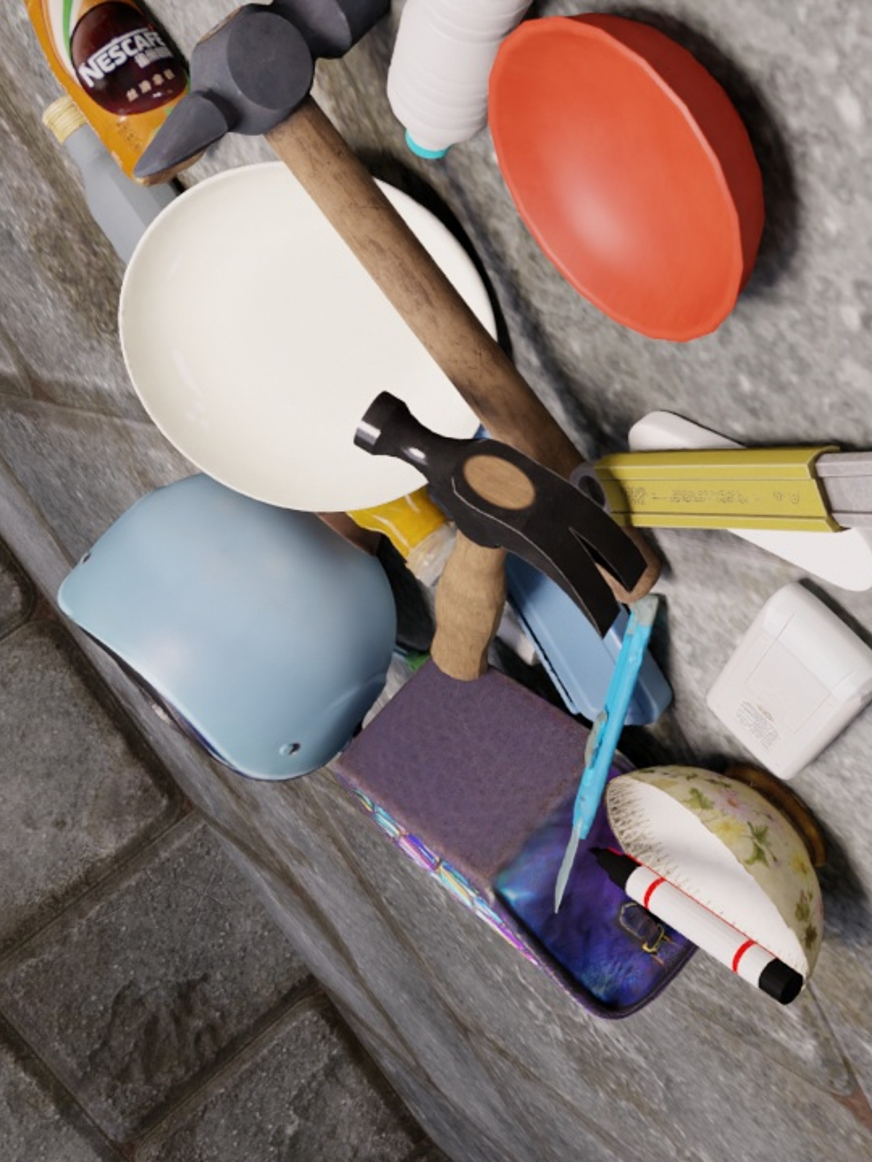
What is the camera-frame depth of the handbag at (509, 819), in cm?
95.0
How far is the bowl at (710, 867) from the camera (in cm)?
79.3
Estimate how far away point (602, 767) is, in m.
0.783
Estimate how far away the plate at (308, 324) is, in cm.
72.1
